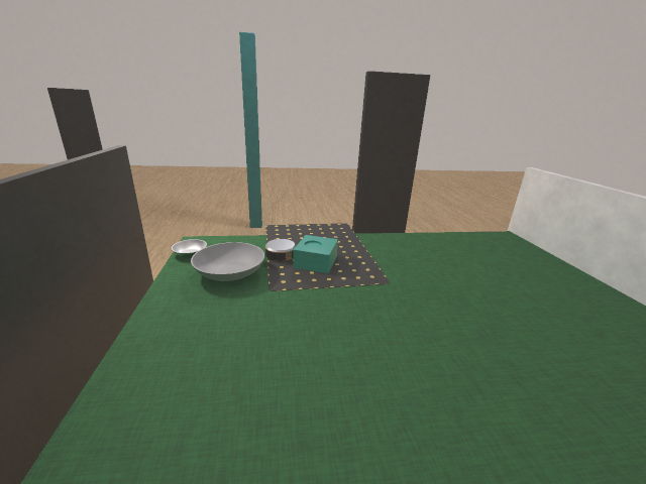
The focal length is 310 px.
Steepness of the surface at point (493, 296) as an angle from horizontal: 0 deg
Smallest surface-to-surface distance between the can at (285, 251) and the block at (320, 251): 0.6 inches
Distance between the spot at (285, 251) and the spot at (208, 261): 7.8 inches
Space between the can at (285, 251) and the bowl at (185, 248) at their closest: 6.4 inches
